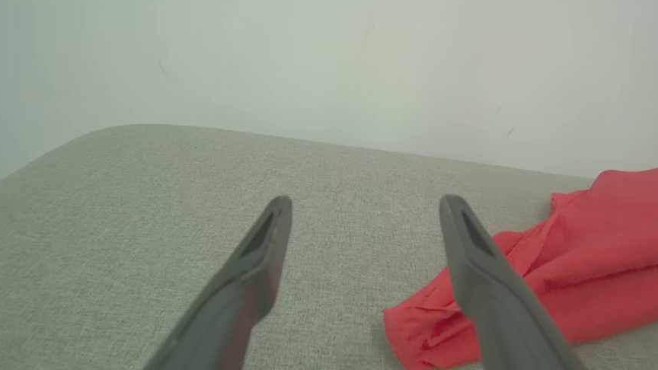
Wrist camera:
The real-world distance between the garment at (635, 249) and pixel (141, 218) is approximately 35 cm.
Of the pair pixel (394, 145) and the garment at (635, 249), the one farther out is pixel (394, 145).
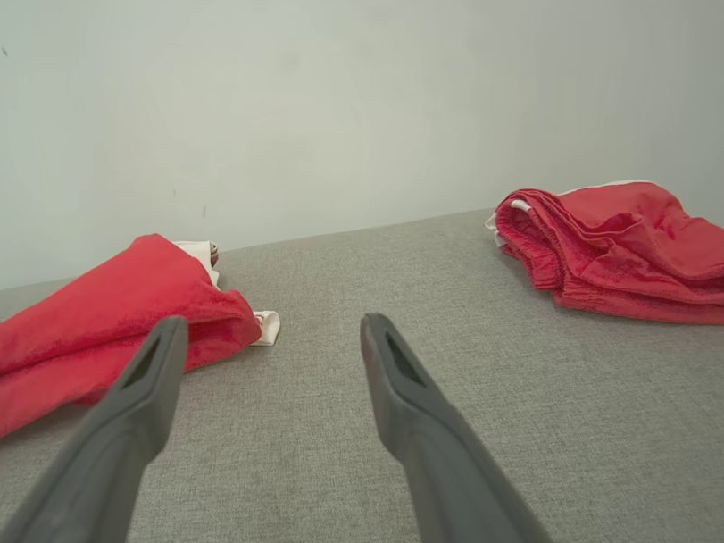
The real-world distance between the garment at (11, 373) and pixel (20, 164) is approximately 44 cm.
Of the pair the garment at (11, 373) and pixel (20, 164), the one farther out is pixel (20, 164).
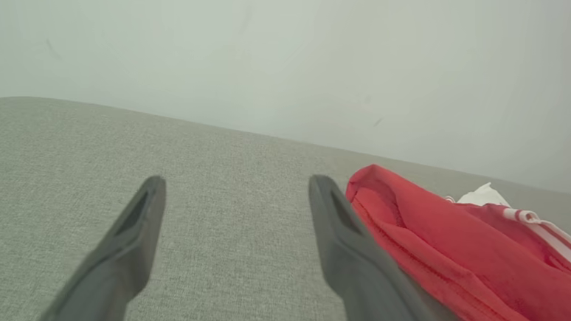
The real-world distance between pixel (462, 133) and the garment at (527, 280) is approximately 50 cm.
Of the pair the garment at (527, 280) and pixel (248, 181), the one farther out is pixel (248, 181).
